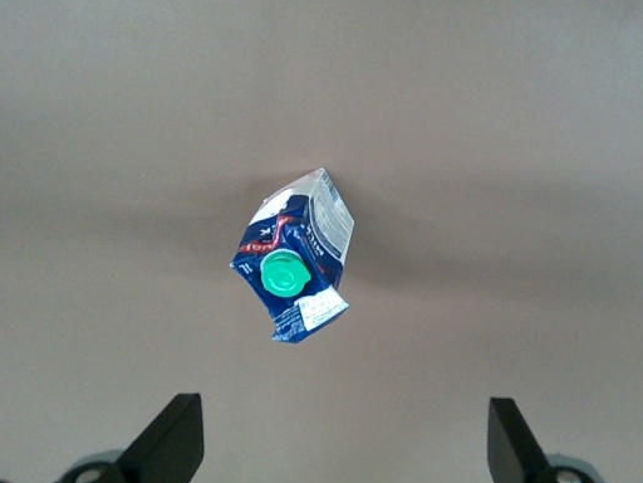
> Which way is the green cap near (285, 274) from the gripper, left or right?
Should be left.
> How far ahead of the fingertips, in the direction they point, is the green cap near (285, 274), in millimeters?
189 millimeters forward.
